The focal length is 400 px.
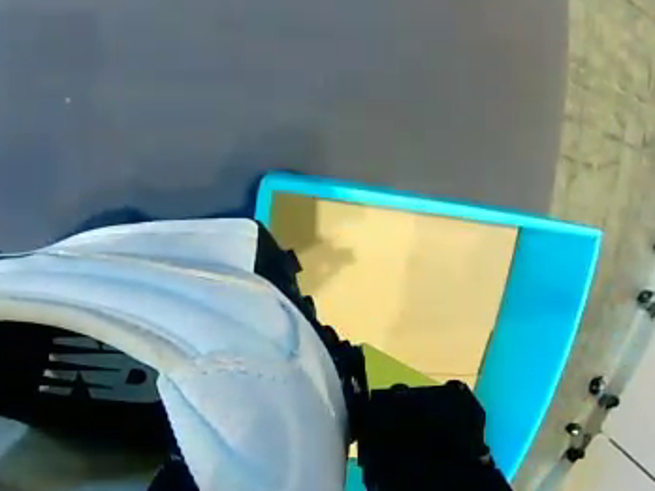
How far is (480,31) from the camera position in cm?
38.0

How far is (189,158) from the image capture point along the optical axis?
15.06 inches

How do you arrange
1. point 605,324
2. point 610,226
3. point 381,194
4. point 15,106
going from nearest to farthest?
point 381,194, point 15,106, point 610,226, point 605,324

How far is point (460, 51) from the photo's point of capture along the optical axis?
38.4cm

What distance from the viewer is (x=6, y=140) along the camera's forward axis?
0.350 metres

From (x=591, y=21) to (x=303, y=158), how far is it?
59.71 inches

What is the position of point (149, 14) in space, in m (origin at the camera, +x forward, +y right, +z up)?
(0.340, -0.193, 0.242)

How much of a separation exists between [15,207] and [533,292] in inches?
24.04

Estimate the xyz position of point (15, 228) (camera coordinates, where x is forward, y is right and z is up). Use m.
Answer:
(0.376, -0.382, 0.008)

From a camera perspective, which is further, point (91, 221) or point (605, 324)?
point (605, 324)

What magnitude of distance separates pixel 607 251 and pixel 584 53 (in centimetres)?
81.0

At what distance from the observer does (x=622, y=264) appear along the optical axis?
1.391m

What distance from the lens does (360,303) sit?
437 mm

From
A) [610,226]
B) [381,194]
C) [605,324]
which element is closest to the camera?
[381,194]

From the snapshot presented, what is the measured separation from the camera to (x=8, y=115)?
343mm

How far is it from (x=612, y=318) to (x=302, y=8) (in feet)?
5.994

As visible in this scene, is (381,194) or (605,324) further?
(605,324)

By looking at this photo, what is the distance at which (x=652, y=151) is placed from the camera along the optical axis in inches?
50.85

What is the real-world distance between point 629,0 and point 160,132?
1940 mm

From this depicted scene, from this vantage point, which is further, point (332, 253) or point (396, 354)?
point (396, 354)

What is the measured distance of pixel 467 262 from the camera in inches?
17.21

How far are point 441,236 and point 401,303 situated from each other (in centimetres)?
8.8

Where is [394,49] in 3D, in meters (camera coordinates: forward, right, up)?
(0.377, 0.071, 0.205)
